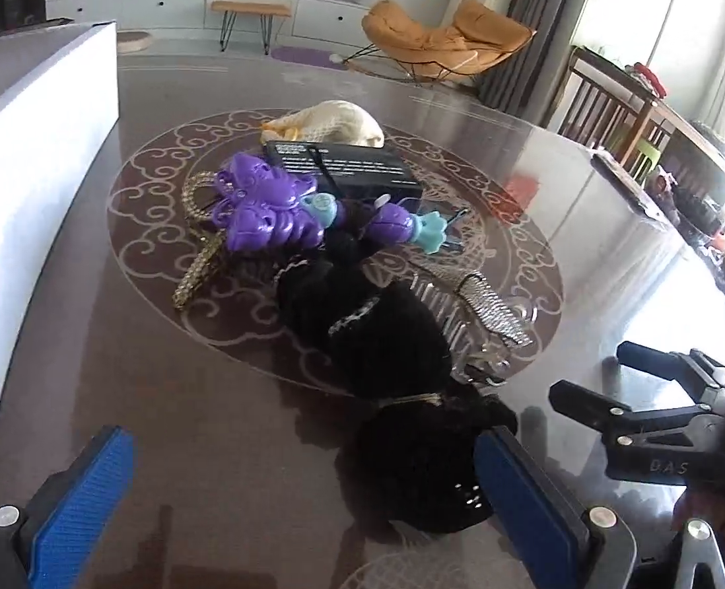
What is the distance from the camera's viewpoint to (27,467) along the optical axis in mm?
115

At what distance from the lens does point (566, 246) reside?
368 millimetres

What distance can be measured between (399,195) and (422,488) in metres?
0.189

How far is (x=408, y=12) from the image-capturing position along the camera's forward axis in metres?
2.408

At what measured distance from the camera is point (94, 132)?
0.254 m

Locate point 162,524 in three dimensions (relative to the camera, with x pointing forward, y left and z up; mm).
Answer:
(125, 74, -89)

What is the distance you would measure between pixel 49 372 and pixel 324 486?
5.48 inches

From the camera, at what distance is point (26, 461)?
0.383 feet

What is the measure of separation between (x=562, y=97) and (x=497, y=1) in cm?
83.0

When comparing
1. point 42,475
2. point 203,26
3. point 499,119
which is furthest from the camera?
point 203,26

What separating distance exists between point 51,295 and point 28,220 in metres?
0.044

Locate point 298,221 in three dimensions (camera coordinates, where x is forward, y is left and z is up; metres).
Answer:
(0.188, 0.030, 0.035)

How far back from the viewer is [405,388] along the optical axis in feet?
0.542

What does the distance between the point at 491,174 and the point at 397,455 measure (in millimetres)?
358

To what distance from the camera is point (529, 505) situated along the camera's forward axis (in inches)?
3.14

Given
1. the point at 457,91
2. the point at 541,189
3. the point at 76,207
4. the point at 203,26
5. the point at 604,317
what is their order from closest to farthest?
the point at 76,207 → the point at 604,317 → the point at 541,189 → the point at 203,26 → the point at 457,91

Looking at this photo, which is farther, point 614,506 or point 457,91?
point 457,91

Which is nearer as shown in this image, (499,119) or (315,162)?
(315,162)

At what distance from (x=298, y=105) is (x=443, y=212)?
0.692 feet

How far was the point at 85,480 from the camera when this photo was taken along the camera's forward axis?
0.229ft

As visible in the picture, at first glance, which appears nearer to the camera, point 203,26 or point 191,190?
point 191,190

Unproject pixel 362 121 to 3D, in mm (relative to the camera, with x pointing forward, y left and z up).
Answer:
(319, -3, 145)

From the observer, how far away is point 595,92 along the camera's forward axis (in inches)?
73.26
